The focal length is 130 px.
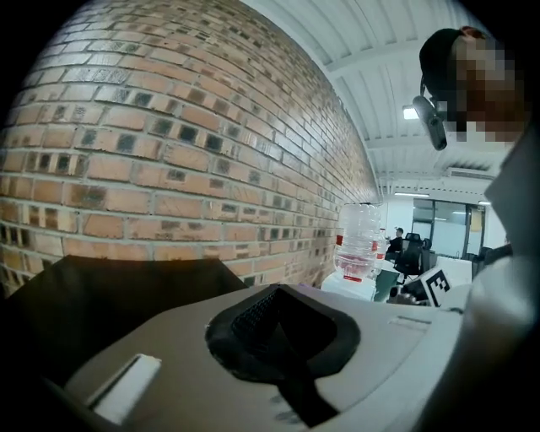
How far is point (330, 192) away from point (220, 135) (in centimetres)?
72.2

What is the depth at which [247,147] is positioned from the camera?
36.9 cm

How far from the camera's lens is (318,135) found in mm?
650

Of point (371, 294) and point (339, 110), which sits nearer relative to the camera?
point (371, 294)

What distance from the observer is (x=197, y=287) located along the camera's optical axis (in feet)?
0.614

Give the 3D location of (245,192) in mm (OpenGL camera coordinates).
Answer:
(-86, 75, -386)

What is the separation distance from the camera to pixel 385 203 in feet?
11.067

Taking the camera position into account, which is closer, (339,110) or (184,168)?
(184,168)

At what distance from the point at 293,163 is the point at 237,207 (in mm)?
317

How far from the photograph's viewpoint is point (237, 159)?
13.90 inches

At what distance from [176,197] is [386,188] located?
5041 mm

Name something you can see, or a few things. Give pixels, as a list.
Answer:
- mini fridge (100,294)

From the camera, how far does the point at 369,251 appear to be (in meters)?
0.586

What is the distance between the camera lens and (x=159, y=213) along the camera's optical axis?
0.235 metres

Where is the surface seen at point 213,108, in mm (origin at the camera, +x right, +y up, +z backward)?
(-170, 309, -277)

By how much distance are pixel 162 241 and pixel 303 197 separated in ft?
1.823

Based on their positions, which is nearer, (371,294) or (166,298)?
(166,298)

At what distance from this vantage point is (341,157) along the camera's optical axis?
2.991 feet
